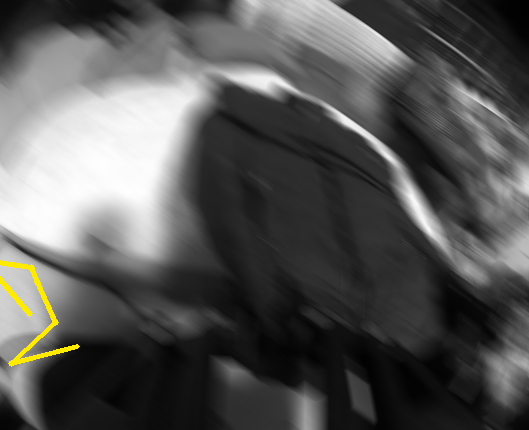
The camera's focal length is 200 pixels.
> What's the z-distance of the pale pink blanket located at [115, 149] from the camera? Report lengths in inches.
Roughly 8.5 in
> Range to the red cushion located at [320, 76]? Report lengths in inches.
Roughly 30.3 in
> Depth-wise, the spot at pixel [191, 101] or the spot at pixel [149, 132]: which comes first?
The spot at pixel [149, 132]
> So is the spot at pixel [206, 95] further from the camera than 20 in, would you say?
Nope
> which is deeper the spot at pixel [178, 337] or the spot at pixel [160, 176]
The spot at pixel [160, 176]
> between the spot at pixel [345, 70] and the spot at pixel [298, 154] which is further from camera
The spot at pixel [345, 70]
